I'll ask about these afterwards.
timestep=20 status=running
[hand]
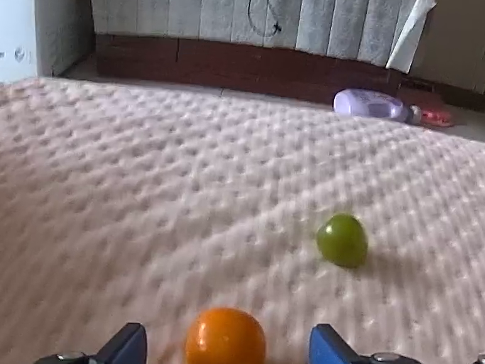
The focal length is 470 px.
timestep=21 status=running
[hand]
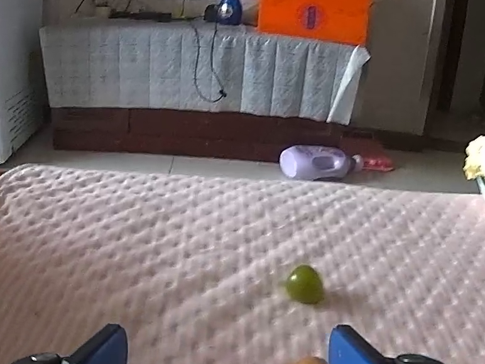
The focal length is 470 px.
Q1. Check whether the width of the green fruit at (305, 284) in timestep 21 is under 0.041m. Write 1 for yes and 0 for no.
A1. 1

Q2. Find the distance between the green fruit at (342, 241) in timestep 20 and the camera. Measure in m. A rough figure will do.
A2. About 0.24m.

